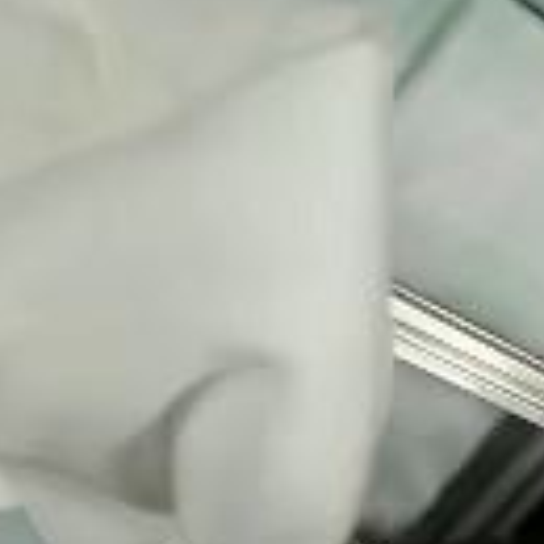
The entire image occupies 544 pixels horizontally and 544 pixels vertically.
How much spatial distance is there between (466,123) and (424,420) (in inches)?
5.22

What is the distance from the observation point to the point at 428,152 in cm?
37.7

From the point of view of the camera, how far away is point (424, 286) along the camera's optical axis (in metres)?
0.40

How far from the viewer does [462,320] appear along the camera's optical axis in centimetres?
40.6

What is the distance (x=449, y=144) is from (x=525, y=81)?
36mm

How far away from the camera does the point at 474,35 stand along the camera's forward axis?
36.2cm

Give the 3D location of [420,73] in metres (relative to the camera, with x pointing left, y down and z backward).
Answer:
(-0.055, -0.074, -0.364)

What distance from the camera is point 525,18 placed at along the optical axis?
362 millimetres

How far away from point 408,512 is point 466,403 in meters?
0.06

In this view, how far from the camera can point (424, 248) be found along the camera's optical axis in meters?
0.39

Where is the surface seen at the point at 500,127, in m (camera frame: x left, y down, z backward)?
(-0.088, -0.055, -0.376)

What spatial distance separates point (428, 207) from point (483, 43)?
0.211 feet

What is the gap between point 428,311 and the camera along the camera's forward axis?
1.317ft

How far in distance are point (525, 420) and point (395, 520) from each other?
77mm

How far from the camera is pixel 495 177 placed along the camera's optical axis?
15.13 inches

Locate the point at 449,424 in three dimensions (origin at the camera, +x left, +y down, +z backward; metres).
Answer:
(-0.080, 0.068, -0.426)

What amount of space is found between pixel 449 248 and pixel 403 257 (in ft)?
0.06

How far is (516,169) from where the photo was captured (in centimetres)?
38.4
